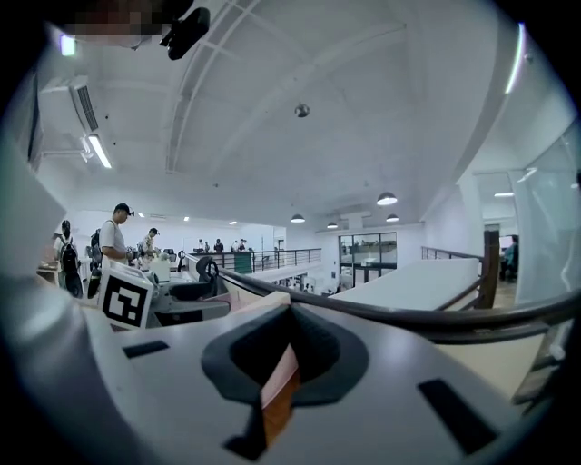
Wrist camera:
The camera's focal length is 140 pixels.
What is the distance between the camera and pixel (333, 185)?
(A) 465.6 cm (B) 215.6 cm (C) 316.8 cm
A
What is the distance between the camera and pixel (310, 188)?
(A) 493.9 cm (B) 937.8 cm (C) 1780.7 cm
A
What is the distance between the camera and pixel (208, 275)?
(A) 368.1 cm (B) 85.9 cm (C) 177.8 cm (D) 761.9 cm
B
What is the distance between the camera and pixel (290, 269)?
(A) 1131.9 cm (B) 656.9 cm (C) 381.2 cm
B
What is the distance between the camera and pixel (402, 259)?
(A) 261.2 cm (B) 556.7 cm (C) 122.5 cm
B
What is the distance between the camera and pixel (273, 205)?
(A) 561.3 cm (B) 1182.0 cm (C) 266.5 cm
A
